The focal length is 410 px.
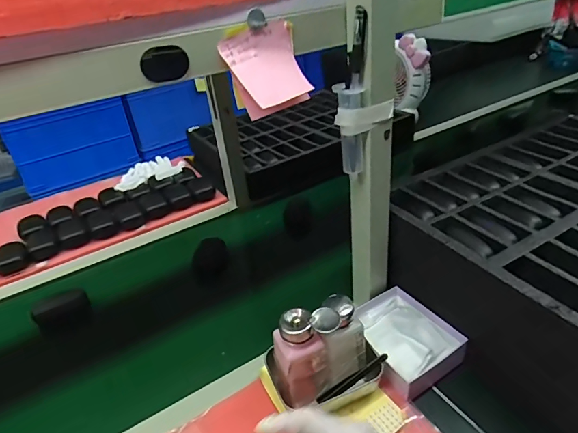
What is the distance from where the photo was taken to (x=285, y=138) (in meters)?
1.115

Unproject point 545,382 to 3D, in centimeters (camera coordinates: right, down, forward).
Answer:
(29.9, 19.4, 47.3)

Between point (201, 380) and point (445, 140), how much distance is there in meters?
0.939

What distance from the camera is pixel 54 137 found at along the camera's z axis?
208.3 cm

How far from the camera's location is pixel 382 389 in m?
0.531

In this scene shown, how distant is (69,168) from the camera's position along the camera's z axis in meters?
2.200

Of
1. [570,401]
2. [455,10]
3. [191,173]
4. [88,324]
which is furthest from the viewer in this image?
[191,173]

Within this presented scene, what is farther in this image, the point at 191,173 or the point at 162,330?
the point at 191,173

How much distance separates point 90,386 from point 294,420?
1.932 ft

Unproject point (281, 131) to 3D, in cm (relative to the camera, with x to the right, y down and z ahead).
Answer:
(-2.1, -24.5, 117.0)

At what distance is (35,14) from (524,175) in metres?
0.660

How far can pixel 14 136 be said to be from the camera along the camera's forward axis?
1.987 metres

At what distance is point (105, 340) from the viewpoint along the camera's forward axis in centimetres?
78.4

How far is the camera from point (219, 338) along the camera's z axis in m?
0.838

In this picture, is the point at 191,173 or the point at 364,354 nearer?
the point at 364,354

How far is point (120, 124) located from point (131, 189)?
138.3 cm

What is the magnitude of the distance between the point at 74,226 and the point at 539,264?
87.5 cm

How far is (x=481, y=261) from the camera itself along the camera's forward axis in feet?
1.567

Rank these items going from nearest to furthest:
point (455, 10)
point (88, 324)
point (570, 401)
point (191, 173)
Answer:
1. point (570, 401)
2. point (455, 10)
3. point (88, 324)
4. point (191, 173)

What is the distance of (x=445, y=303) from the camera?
0.553 m

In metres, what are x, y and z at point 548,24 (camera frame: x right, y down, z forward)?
(1.028, -0.760, 1.603)

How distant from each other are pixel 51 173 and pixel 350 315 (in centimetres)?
217.9

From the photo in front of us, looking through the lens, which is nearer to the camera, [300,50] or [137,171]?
[300,50]
